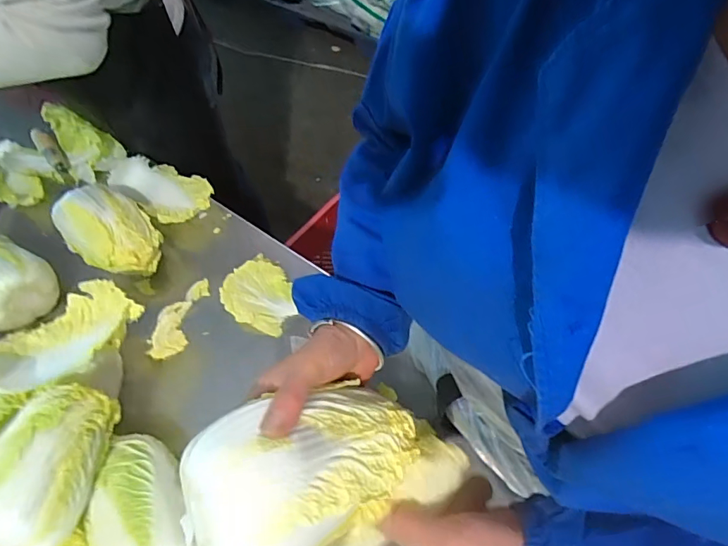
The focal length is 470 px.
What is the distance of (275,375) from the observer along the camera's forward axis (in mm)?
356

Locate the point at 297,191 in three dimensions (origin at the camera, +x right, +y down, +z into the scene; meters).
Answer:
(-0.242, -0.301, 1.716)

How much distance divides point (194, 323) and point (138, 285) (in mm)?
104

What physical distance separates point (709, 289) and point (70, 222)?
688mm

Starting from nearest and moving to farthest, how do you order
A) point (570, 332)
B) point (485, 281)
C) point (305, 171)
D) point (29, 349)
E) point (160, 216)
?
point (570, 332) → point (485, 281) → point (29, 349) → point (160, 216) → point (305, 171)

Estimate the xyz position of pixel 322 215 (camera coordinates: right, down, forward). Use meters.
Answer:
(-0.107, -0.152, 1.226)

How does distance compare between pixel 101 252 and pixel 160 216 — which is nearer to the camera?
pixel 101 252

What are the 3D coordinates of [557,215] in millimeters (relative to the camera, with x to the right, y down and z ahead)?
(77, -23, 183)

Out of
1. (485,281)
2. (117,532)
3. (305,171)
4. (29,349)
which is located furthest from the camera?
(305,171)

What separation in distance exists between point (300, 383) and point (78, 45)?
433 millimetres

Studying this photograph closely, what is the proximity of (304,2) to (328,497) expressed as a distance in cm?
210.0

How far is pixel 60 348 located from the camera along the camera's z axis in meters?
0.533

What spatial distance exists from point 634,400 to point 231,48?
222.0 cm

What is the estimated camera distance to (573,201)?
17.6cm

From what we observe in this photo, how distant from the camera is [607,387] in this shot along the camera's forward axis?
0.777 ft

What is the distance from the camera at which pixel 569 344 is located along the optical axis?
0.657 ft

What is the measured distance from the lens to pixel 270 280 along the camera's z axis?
2.187 ft

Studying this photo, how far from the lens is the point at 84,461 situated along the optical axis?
1.539ft

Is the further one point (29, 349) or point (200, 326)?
point (200, 326)

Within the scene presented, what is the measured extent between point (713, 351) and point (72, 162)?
2.909ft

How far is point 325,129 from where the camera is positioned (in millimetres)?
1710

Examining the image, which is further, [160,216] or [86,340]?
[160,216]

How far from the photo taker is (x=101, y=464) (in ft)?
1.652
